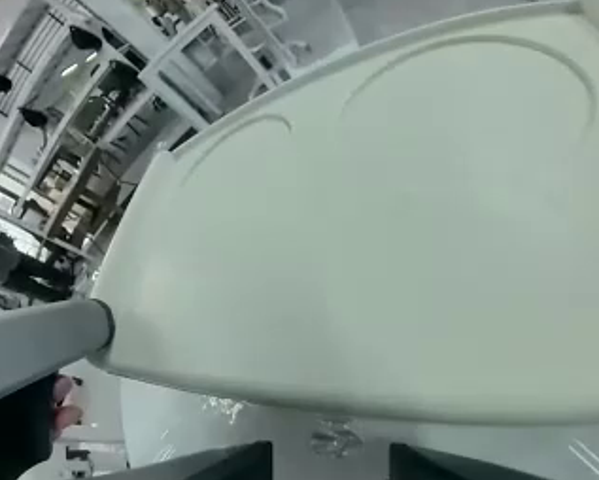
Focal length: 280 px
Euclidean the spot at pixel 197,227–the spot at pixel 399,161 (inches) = 4
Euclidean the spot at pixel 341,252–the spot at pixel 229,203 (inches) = 3
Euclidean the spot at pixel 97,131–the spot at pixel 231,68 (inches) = 63
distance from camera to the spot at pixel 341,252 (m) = 0.08
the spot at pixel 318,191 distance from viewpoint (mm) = 99
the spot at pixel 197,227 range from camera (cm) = 14
